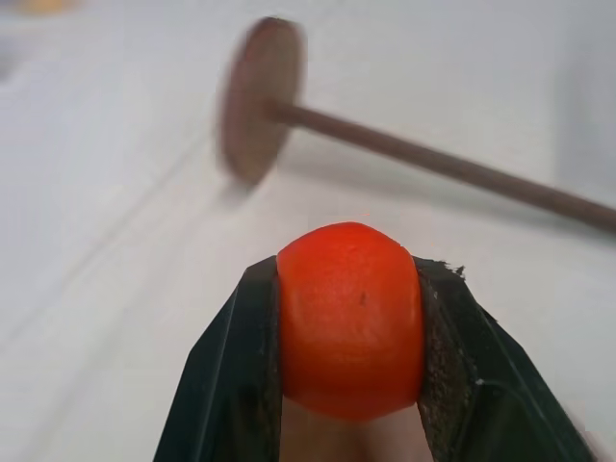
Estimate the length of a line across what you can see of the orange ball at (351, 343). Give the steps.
Physical span ~ 4.2 cm
Edge pixels: (347, 222), (354, 419)
Span in the image = sqrt((354 - 347)**2 + (419 - 222)**2) = 197 px
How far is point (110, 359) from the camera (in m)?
0.173
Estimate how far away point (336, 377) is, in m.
0.073
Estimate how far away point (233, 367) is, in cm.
6.2
